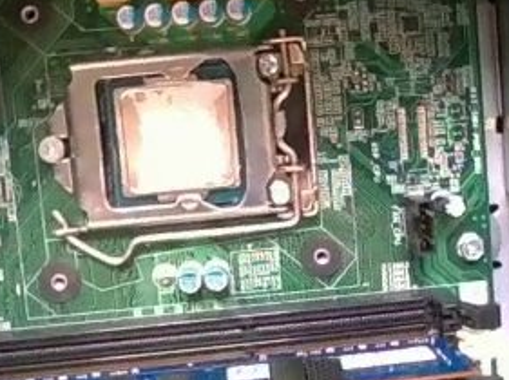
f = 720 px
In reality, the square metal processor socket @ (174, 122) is 3cm wide.
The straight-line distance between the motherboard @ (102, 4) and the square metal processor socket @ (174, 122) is 4cm.
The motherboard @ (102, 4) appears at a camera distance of 19cm.
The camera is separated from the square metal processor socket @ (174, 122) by 20cm.
